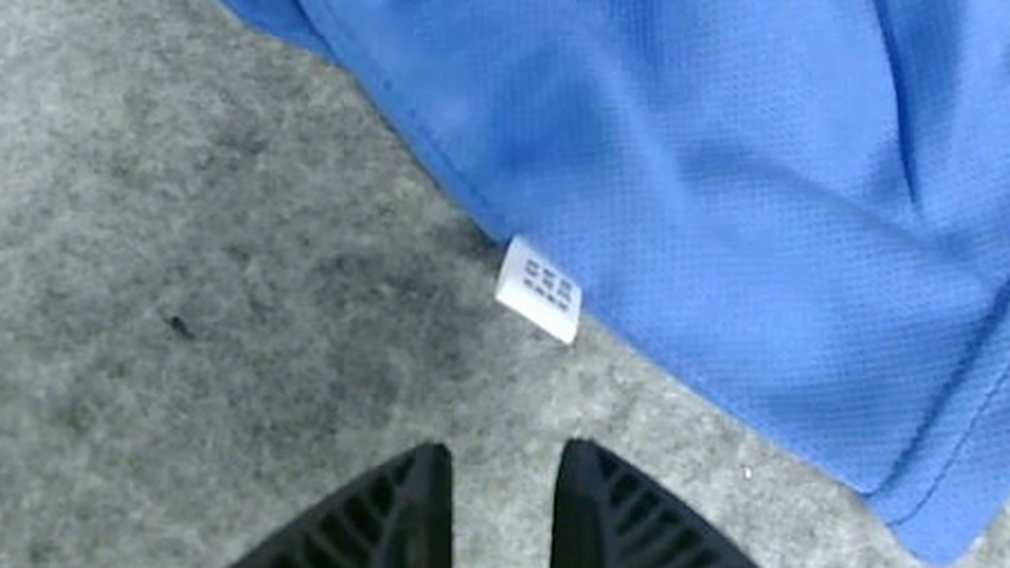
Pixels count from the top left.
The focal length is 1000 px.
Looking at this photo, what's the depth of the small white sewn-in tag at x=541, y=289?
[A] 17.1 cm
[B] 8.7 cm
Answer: [A] 17.1 cm
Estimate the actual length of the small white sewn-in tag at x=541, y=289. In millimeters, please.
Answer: 16 mm
